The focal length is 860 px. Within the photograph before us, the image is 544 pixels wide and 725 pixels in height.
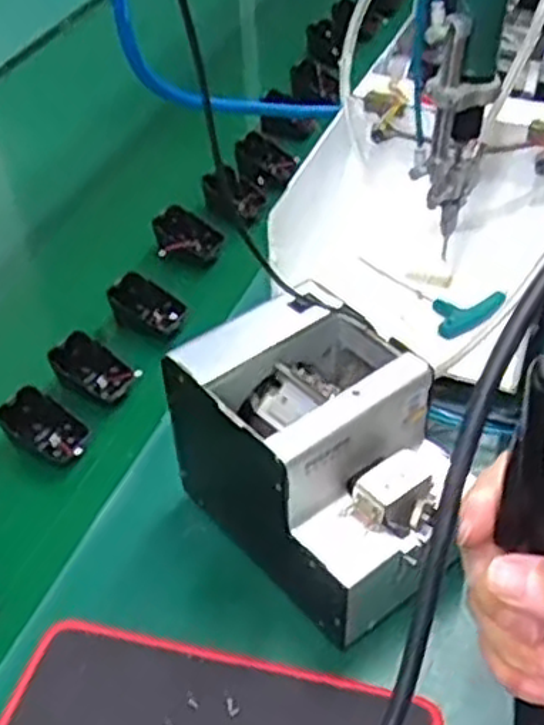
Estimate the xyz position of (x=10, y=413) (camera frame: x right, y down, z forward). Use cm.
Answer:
(-20.5, 4.1, 68.9)

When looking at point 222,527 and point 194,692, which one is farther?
point 222,527

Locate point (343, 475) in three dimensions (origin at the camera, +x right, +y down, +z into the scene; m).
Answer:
(0.046, 0.073, 0.549)

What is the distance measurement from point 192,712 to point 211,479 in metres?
0.161

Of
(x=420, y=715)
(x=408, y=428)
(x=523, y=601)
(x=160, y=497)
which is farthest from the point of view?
(x=160, y=497)

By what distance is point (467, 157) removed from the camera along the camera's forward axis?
0.650m

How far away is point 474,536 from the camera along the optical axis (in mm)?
332

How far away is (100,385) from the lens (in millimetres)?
739

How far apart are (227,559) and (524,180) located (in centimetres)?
42.3

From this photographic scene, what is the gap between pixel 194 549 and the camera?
2.061ft

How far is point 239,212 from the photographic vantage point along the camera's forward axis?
0.937 meters

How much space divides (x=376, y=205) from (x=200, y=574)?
0.384 meters

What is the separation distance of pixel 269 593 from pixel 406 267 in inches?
14.33

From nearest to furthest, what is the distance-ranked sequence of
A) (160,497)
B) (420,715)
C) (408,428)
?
(420,715), (408,428), (160,497)

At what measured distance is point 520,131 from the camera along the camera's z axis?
757 millimetres

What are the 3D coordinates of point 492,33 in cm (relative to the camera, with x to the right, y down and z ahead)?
(14.4, -21.2, 57.8)

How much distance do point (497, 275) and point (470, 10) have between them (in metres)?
0.289

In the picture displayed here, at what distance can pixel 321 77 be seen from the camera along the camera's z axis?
1.117 metres

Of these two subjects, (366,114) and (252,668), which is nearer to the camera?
(252,668)

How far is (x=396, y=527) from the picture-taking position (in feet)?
1.711

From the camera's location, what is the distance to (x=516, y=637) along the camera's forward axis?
337 millimetres

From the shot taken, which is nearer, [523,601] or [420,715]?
[523,601]

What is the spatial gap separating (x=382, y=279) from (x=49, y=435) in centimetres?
32.8
